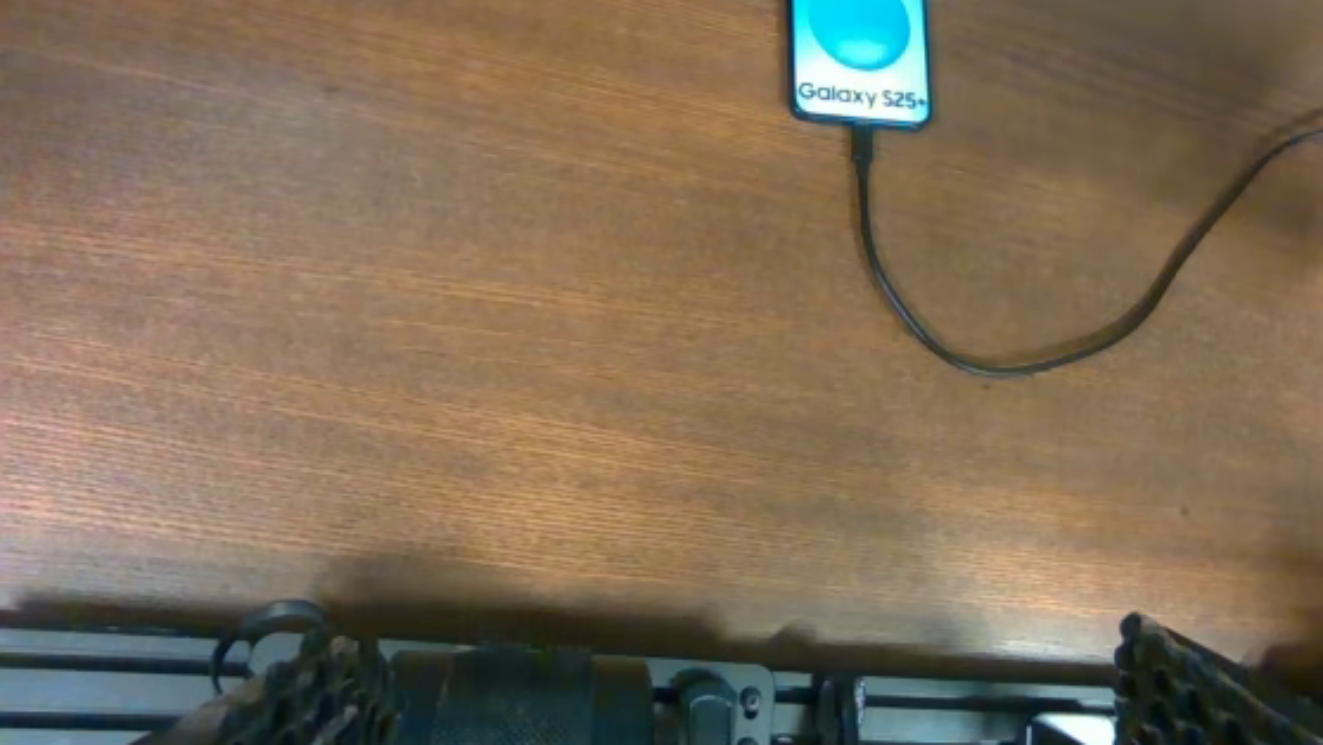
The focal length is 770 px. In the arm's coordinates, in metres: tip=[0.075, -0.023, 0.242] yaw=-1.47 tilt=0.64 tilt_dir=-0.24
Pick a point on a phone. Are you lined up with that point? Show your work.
Phone: pixel (861, 79)
Going straight down, the gripper lands at: (614, 554)
Error right in the image ≈ 0.115 m
Error up in the image ≈ 0.240 m
Image right, in the arm's axes = (cos(yaw), sin(yaw)) = (cos(-1.47), sin(-1.47)) = (0.101, -0.995)
Image up, in the arm's axes = (-sin(yaw), cos(yaw)) = (0.995, 0.101)
Move = error right × image right + error up × image up = 0.115 × (0.101, -0.995) + 0.240 × (0.995, 0.101) = (0.250, -0.090) m
Goal = tip + move = (0.075, -0.023) + (0.250, -0.090) = (0.325, -0.113) m
Distance to move = √(0.250² + (-0.090)²) = 0.266 m
Lined up (within 0.02 m)? 0.266 ≥ 0.02, so no
